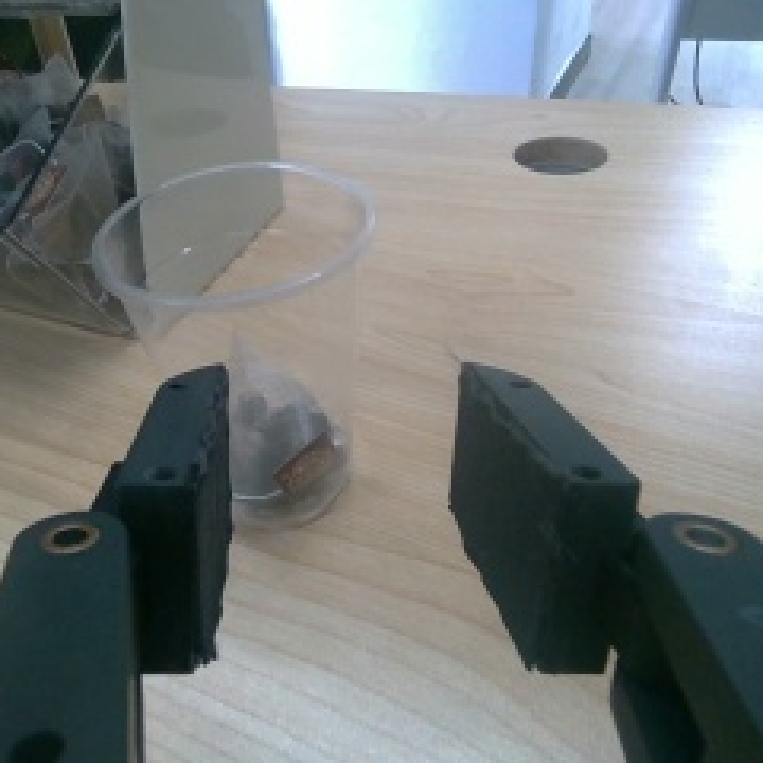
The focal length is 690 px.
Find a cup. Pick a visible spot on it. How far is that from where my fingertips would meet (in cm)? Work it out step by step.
Where the fingertips would meet: pixel (339, 421), depth ≈ 11.2 cm
Cup: pixel (227, 252), depth ≈ 22.1 cm
Ahead = object depth − fingertip depth = 22.1 − 11.2 = 10.9 cm
Right of the fingertips ≈ -2.7 cm
Down from the fingertips ≈ -4.7 cm
Distance = √(ahead² + right² + down²) = √(10.9² + (-2.7)² + (-4.7)²) = 12.2 cm
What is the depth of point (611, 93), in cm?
193.9
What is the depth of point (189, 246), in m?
0.209
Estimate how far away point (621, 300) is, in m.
0.283
